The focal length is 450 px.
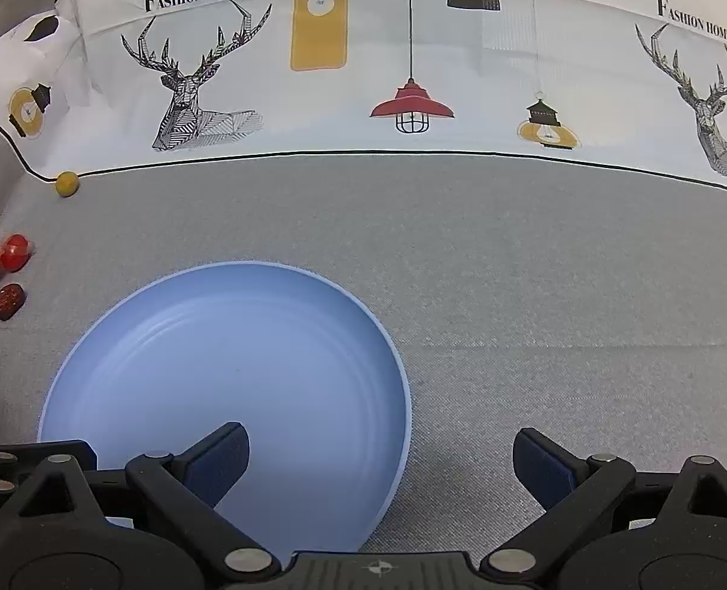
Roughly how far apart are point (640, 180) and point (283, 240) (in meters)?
0.328

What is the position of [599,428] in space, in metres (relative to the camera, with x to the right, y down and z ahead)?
(0.123, 0.068, 0.203)

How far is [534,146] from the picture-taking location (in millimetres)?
384

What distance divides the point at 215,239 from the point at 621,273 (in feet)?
0.967

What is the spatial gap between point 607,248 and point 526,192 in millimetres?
81

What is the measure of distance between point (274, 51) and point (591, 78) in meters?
0.345

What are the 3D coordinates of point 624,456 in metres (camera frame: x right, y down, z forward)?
(0.134, 0.081, 0.190)

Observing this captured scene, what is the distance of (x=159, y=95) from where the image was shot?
0.451 meters

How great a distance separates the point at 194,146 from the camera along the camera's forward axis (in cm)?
41.3

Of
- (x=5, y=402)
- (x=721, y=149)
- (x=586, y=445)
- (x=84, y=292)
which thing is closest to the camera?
(x=586, y=445)

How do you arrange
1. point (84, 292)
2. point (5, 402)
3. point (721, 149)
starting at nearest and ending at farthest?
1. point (5, 402)
2. point (84, 292)
3. point (721, 149)

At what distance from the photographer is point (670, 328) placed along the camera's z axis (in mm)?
242

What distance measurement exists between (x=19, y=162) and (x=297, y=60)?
32.9 cm

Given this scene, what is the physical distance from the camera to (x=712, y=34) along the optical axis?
1.184 ft

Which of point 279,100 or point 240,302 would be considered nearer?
point 240,302

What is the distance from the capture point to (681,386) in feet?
0.698

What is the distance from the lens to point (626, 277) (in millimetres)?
274

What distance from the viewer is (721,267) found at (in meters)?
0.278

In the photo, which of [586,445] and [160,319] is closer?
[586,445]

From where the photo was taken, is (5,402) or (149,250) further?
(149,250)

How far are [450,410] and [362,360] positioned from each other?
0.052m

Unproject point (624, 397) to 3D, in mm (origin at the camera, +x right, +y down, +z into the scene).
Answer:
(145, 55, 213)

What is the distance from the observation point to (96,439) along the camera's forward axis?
0.670 feet
